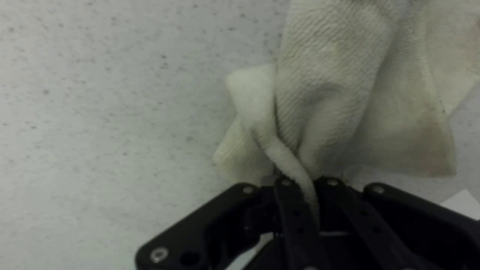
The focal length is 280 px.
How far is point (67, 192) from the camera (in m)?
0.196
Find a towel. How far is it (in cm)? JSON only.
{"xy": [345, 107], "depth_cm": 13.7}
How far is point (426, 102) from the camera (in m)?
0.155
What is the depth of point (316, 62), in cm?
13.1
